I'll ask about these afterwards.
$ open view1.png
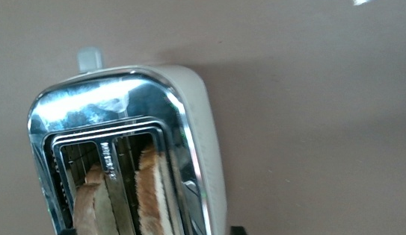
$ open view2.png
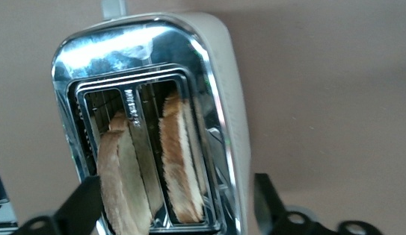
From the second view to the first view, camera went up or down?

up

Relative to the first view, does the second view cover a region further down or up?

down

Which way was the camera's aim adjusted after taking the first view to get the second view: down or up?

down

